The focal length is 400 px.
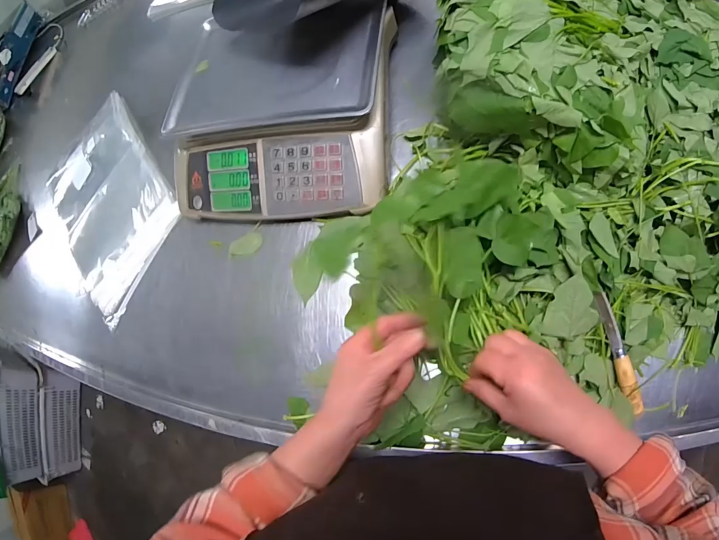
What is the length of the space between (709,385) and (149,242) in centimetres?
90.1

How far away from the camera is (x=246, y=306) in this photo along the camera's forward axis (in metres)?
0.56

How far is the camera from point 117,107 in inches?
26.86

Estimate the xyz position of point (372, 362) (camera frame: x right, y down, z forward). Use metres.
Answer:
(0.010, 0.079, 0.340)

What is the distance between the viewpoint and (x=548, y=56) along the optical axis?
37.1cm

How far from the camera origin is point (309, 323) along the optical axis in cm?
52.9

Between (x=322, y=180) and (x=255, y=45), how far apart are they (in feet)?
0.82

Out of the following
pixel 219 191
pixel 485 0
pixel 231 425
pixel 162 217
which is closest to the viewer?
pixel 485 0

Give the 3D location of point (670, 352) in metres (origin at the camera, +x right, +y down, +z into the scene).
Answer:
(0.418, 0.126, 0.422)

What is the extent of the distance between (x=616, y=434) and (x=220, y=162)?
0.58 meters

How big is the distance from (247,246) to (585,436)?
496mm

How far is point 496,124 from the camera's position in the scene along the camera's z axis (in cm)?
42.3

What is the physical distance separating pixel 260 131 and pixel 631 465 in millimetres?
575

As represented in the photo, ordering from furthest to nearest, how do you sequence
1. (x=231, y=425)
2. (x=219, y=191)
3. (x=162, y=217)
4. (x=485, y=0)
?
(x=162, y=217)
(x=219, y=191)
(x=231, y=425)
(x=485, y=0)

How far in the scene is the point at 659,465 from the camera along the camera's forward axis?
24.7 centimetres

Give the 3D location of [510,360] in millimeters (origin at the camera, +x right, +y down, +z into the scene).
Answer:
(124, 78, 314)

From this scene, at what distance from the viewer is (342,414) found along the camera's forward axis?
32.7 cm

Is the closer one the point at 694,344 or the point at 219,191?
the point at 694,344

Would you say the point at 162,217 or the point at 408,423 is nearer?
the point at 408,423

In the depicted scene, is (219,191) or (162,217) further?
(162,217)

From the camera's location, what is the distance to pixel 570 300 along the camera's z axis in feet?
1.35

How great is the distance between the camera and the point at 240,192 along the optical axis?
0.55 metres

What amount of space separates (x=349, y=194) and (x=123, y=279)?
438 millimetres
